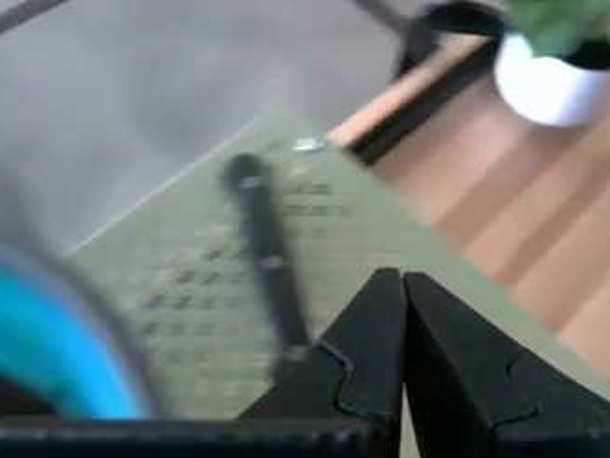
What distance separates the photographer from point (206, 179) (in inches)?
10.69

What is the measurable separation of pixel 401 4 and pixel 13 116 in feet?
3.761

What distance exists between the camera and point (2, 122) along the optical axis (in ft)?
5.063

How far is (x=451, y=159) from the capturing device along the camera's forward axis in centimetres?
47.0

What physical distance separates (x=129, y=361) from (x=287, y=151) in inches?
5.90

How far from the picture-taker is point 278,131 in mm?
291

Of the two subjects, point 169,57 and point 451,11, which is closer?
point 451,11

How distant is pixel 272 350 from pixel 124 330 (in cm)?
8.4

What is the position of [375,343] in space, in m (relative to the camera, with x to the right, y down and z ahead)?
(0.009, 0.014, 0.076)

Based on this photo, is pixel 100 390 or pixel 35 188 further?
pixel 35 188

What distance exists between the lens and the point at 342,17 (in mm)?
1769

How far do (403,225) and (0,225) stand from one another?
161 mm

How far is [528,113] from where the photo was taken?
47.4cm

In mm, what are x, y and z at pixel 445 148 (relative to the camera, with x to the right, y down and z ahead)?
(115, -66, 475)

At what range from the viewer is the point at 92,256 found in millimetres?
256

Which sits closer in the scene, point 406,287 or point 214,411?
point 406,287

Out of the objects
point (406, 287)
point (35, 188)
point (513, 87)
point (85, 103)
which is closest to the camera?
point (406, 287)

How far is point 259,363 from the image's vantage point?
236 mm

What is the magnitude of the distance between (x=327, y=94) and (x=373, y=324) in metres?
1.586

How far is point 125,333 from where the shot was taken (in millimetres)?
163

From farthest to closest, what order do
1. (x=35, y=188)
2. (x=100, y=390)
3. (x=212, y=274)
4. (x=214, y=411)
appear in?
(x=35, y=188), (x=212, y=274), (x=214, y=411), (x=100, y=390)

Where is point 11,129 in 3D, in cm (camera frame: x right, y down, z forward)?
(-73.4, -25.1, 153.1)

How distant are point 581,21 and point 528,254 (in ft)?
0.561
